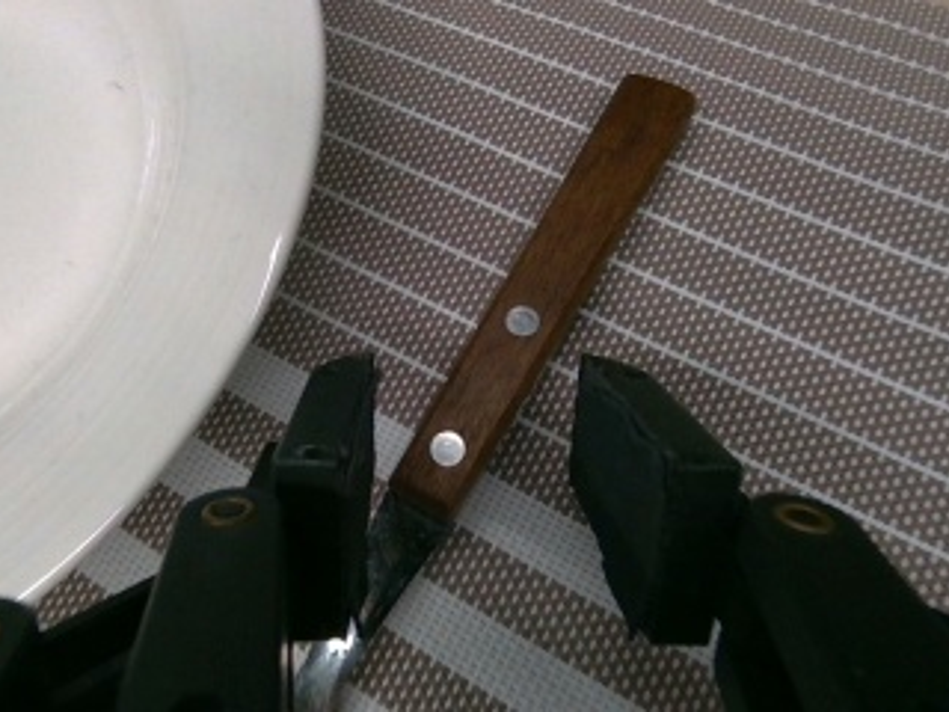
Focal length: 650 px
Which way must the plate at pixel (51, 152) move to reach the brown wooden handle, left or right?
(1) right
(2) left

1

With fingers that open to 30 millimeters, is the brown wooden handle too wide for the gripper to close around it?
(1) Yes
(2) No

2

